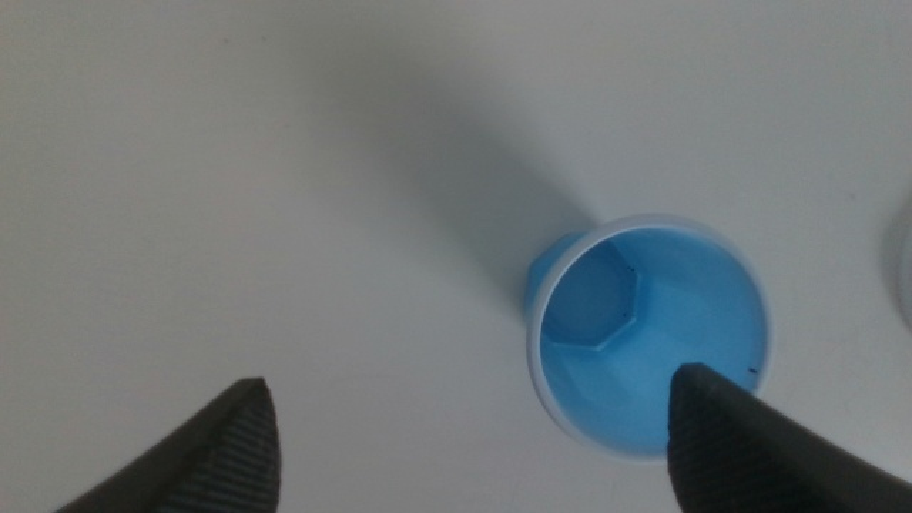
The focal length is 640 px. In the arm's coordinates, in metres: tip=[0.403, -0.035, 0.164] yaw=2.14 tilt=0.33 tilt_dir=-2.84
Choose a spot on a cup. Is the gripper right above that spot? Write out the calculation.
Cup: pixel (649, 332)
Where the gripper would land: (441, 308)
Error right in the picture ≈ 0.076 m
Error up in the picture ≈ -0.009 m
Picture right, in the arm's axes = (cos(yaw), sin(yaw)) = (cos(2.14), sin(2.14)) = (-0.539, 0.842)
Picture up, in the arm's axes = (-sin(yaw), cos(yaw)) = (-0.842, -0.539)
Move = error right × picture right + error up × picture up = 0.076 × (-0.539, 0.842) + (-0.009) × (-0.842, -0.539) = (-0.033, 0.069) m
Goal = tip + move = (0.403, -0.035) + (-0.033, 0.069) = (0.370, 0.034) m
Length of the move = √((-0.033)² + 0.069²) = 0.076 m
Lined up (within 0.02 m)? 0.076 ≥ 0.02, so no
